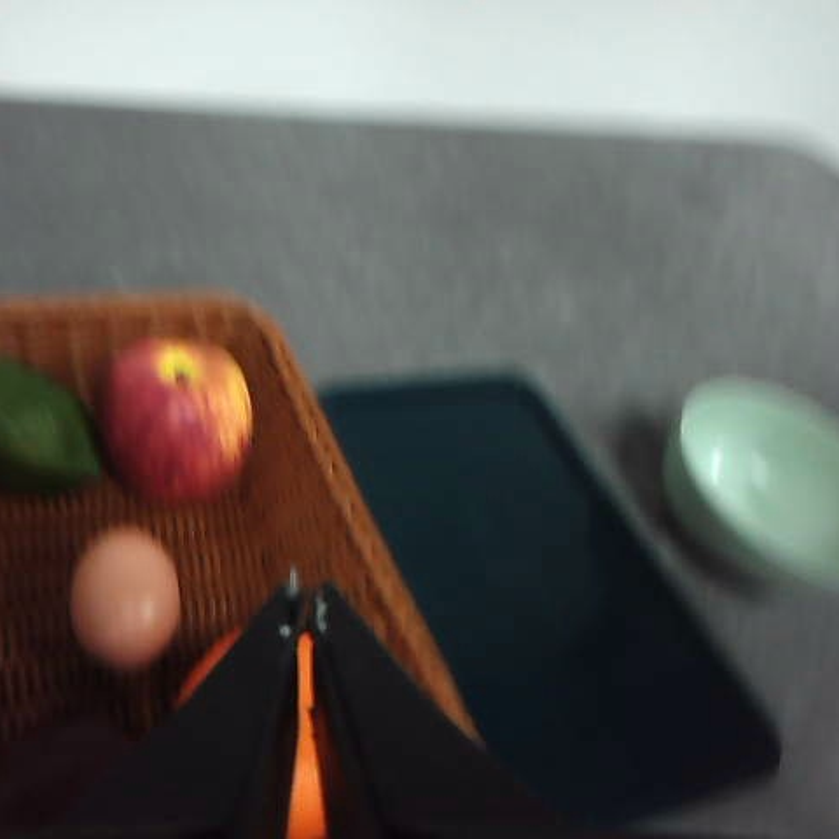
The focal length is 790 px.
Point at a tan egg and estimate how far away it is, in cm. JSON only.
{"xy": [124, 603], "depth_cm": 31.0}
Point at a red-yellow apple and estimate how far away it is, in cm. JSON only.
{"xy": [175, 406], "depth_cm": 34.6}
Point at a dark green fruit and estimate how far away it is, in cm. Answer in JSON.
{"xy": [0, 418], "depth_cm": 34.1}
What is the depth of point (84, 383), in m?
0.412
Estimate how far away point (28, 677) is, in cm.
32.4
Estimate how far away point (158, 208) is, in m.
0.570
